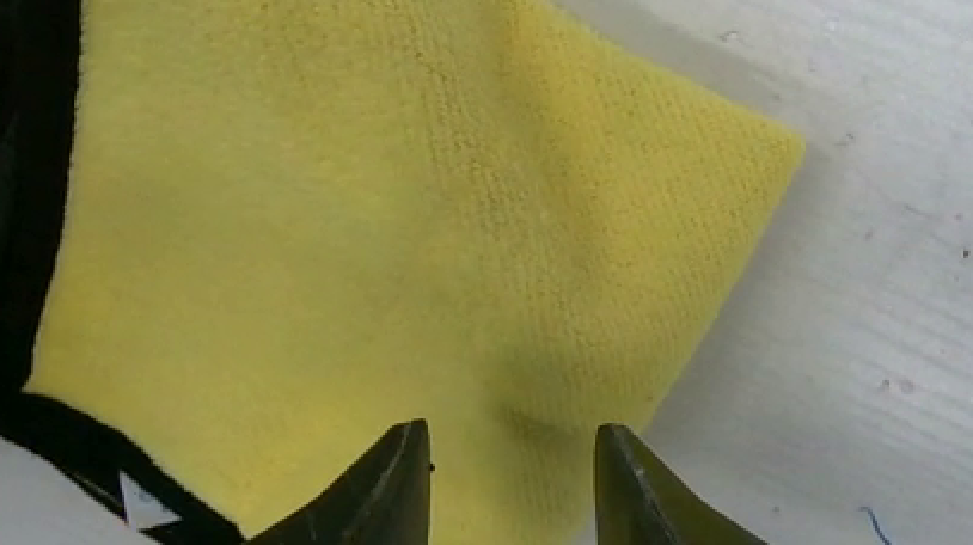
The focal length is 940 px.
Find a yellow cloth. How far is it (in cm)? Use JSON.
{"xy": [381, 194], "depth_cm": 16.5}
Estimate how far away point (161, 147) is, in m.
0.17
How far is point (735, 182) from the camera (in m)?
0.16
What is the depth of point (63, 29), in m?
0.16
